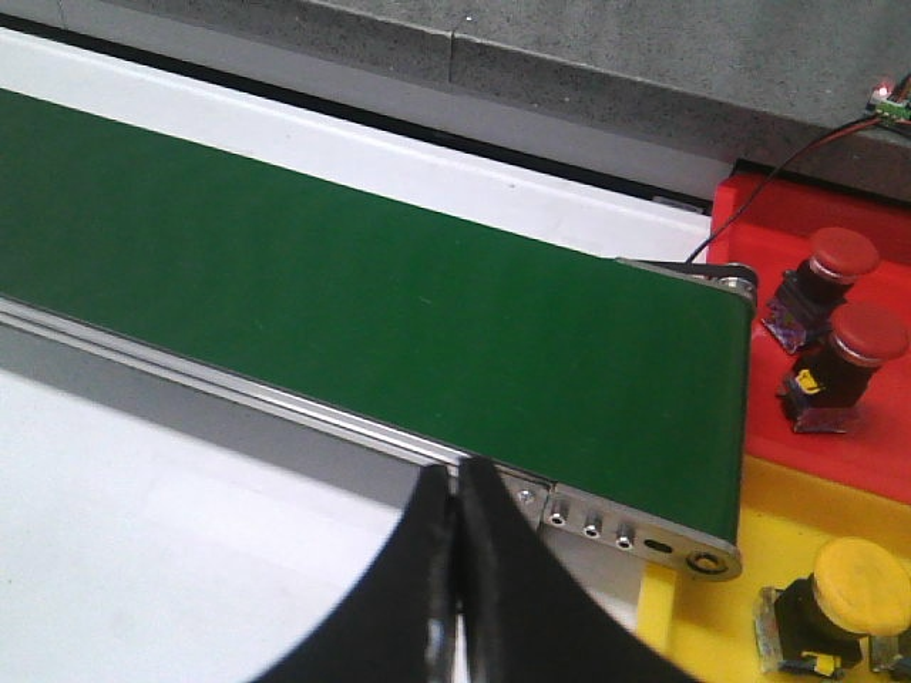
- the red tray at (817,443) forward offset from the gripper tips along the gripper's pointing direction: 26cm
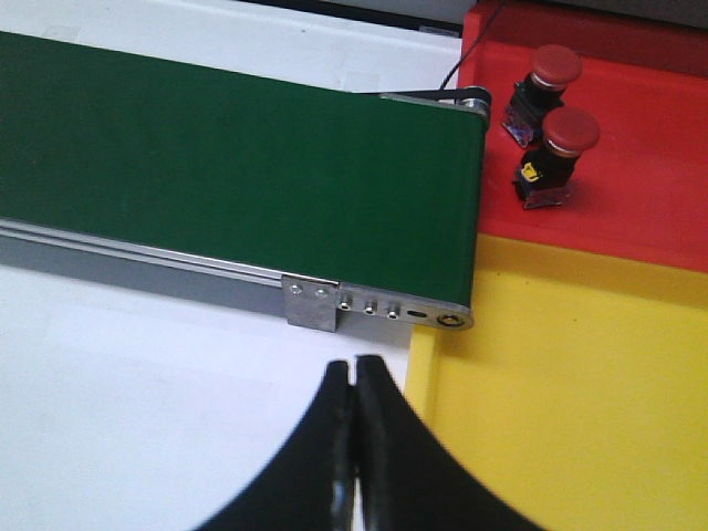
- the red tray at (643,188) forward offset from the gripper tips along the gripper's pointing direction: 34cm
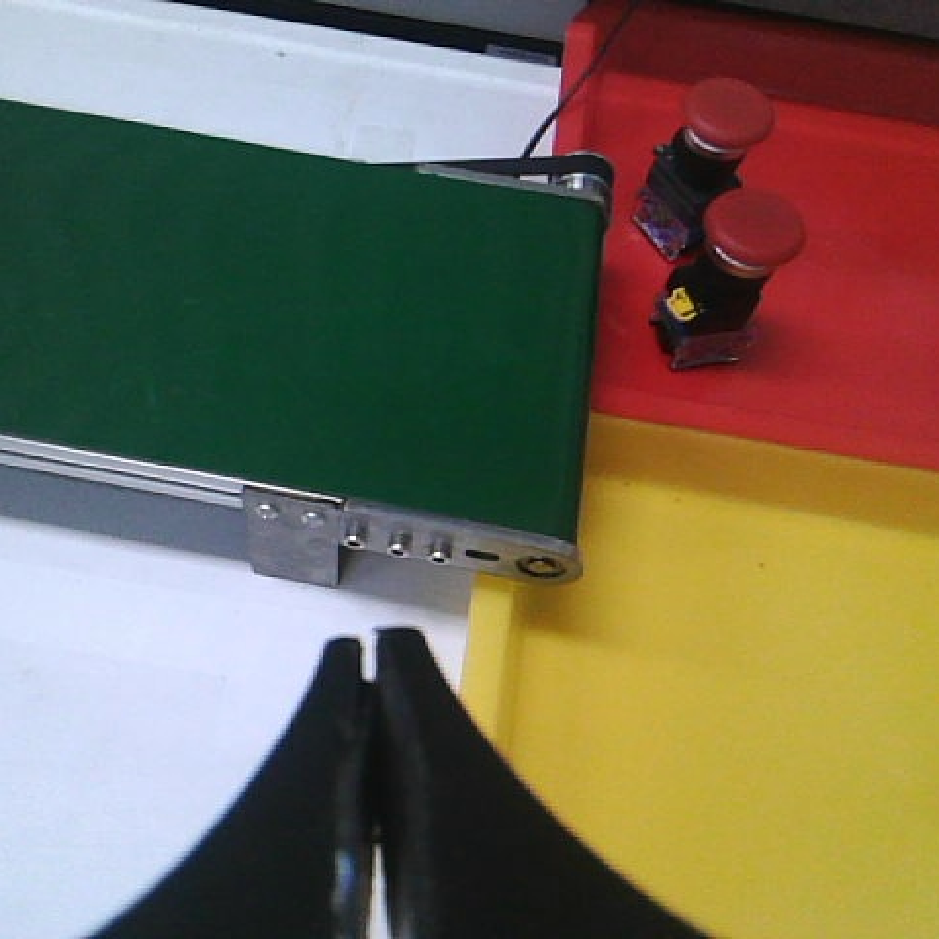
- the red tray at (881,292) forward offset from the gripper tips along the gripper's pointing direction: 36cm
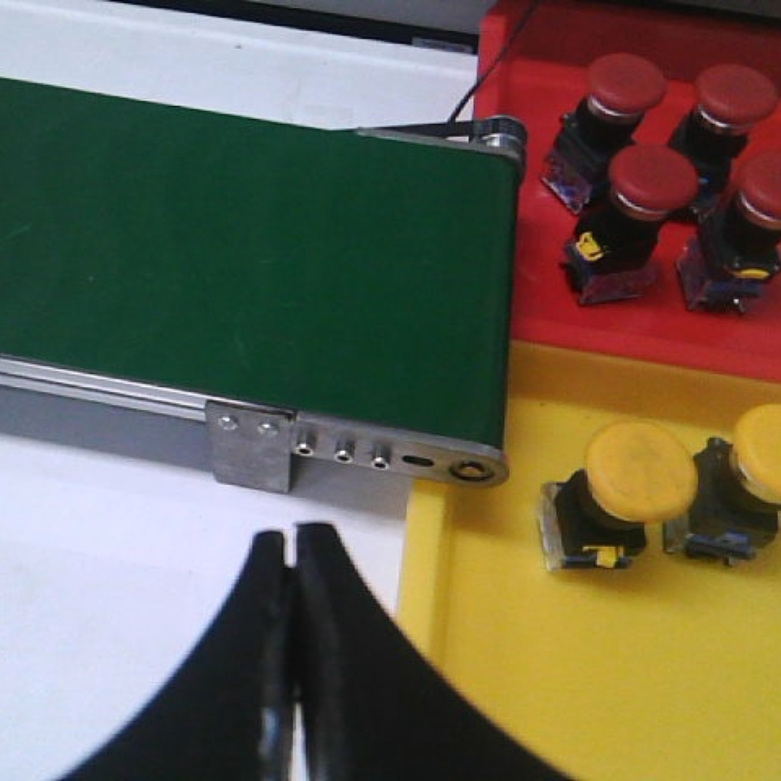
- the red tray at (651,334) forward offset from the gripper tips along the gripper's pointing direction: 28cm
